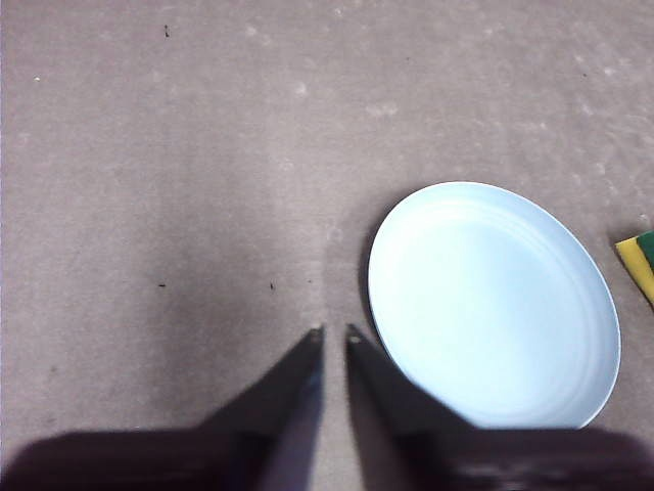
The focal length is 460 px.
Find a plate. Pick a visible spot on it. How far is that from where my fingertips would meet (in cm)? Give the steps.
Where the fingertips would meet: at (334, 340), depth: about 13.3 cm
Plate: at (492, 302), depth: about 36.5 cm
Ahead = object depth - fingertip depth = 36.5 - 13.3 = 23.2 cm
Right of the fingertips: about 12.3 cm
Down from the fingertips: about 1.7 cm
Straight-line distance = sqrt(ahead^2 + right^2 + down^2) = sqrt(23.2^2 + 12.3^2 + 1.7^2) = 26.3 cm
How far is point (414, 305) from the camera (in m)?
0.348
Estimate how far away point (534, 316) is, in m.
0.367
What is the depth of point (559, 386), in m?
0.337
